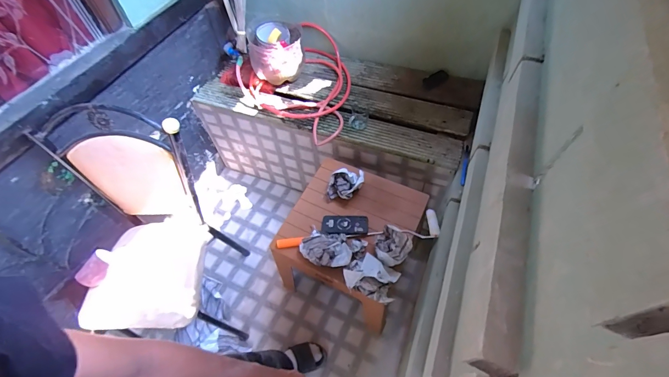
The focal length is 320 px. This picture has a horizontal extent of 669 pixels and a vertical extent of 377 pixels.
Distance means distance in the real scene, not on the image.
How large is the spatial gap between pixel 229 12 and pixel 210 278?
124.4 cm

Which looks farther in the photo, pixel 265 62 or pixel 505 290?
pixel 265 62

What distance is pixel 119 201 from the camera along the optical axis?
3.532ft

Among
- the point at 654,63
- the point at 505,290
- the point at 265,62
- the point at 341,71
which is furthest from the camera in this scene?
the point at 341,71

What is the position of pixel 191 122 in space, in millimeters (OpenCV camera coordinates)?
(-677, -313, 1536)

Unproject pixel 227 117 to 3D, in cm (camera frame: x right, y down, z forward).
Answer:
(-49.7, -33.1, 151.1)

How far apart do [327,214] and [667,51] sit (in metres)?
1.071

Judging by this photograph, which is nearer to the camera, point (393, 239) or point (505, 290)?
point (505, 290)

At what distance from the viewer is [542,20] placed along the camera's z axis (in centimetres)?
73.5

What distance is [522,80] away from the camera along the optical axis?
66.3cm

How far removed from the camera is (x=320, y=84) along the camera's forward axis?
1.547 m

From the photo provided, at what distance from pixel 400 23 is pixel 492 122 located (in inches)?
30.56

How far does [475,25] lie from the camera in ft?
4.348

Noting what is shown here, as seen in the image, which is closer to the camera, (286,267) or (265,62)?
(286,267)

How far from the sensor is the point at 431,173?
1.331 meters

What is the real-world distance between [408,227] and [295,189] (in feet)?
2.605

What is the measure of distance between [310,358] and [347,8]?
5.114 ft

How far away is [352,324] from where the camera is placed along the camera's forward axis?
1470mm

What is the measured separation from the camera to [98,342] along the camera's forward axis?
0.366 meters

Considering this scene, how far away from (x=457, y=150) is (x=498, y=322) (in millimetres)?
971

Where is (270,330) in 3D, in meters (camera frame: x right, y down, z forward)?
(-0.288, 0.637, 1.461)

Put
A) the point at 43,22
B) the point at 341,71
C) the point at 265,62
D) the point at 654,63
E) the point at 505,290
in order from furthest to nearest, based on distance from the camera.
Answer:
the point at 341,71
the point at 265,62
the point at 43,22
the point at 505,290
the point at 654,63

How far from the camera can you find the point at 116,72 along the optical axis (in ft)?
3.628
